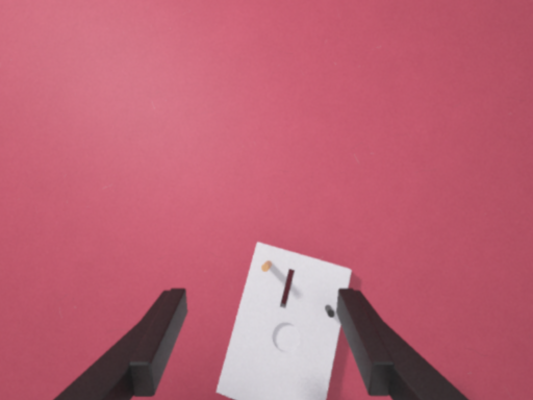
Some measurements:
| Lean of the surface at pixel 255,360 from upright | 90 deg |
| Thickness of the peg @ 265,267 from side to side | 0.2 inches |
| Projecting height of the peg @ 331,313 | 0.5 inches |
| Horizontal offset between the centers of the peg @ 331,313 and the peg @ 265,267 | 1.9 inches |
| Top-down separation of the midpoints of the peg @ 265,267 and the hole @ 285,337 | 1.9 inches |
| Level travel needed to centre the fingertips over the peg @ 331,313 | 1.6 inches |
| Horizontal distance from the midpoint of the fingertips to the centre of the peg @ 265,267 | 0.4 inches |
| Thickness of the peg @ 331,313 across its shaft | 0.2 inches |
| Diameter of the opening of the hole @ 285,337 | 0.7 inches |
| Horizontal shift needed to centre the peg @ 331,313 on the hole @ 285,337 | 1.3 inches |
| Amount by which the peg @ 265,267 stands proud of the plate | 0.9 inches |
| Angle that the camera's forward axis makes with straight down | 11 deg |
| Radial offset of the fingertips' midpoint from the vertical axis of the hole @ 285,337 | 1.5 inches |
